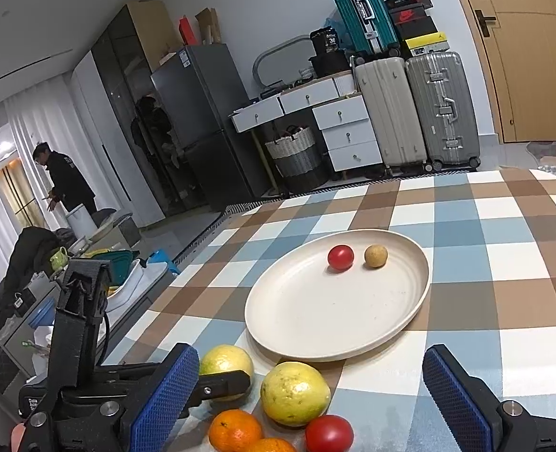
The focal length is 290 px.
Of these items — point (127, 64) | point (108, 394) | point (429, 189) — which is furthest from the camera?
point (127, 64)

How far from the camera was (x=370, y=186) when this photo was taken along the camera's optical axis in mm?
563

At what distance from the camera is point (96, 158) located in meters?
3.42

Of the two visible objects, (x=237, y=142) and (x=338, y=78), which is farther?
(x=237, y=142)

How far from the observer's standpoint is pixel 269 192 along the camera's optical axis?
2583mm

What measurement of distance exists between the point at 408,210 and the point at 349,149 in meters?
1.65

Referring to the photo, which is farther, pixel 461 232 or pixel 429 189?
pixel 429 189

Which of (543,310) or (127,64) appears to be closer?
(543,310)

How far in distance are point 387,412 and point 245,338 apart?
178mm

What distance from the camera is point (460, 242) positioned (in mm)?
299

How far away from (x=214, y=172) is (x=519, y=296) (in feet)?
8.49

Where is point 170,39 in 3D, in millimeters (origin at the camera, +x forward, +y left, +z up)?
(2497, 1183, 2010)

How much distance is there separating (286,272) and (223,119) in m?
2.23

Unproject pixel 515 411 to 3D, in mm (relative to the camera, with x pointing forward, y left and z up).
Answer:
(48, -66, -49)

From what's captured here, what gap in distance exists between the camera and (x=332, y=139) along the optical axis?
6.505ft

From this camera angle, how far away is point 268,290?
1.123 ft

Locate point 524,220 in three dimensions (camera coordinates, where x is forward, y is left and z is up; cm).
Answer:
(28.0, -31.6, 2.1)

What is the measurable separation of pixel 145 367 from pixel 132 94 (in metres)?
3.30

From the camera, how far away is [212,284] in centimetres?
44.6

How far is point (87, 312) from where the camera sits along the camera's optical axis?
15.3 centimetres

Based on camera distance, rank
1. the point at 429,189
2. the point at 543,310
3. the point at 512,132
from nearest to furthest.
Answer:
the point at 543,310
the point at 429,189
the point at 512,132

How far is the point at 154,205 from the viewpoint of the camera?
3453 mm

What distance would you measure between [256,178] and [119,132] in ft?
6.47
